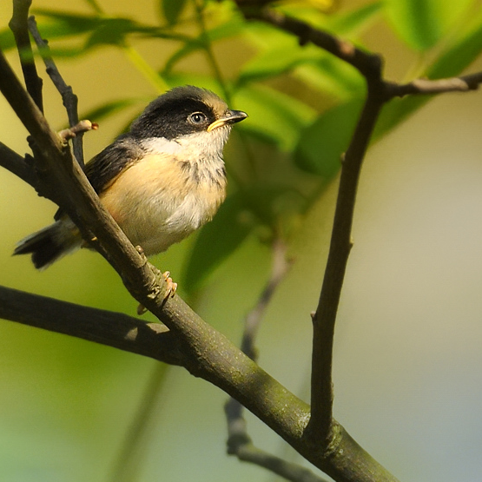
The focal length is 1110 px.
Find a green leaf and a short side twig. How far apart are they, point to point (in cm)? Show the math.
Green leaf: pixel (218, 241), depth ≈ 36.4 cm
Short side twig: pixel (60, 87), depth ≈ 35.3 cm
Gap in the image plane ≈ 7.1 cm
Depth gap = 36.4 − 35.3 = 1.1 cm
Total distance = √(gap in the image plane² + depth gap²) = √(7.1² + 1.1²) = 7.2 cm
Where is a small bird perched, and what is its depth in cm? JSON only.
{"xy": [154, 176], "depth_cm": 42.3}
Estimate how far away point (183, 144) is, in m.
0.45
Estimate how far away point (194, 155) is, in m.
0.45
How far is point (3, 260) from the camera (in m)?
0.46
